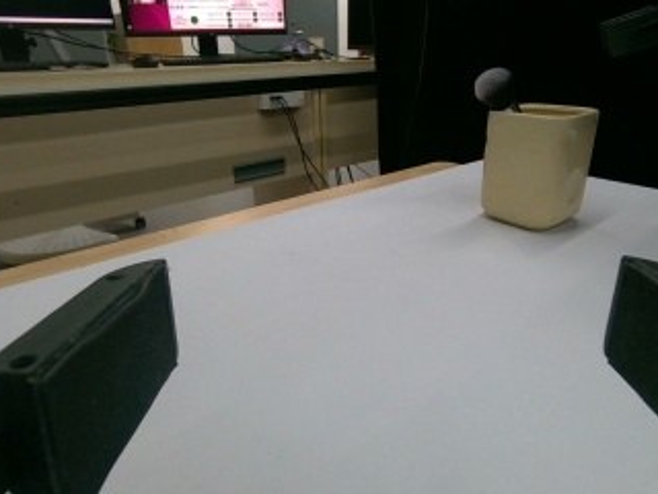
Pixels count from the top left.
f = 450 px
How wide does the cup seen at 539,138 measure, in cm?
9.7 cm

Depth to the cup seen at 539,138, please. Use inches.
15.5 in

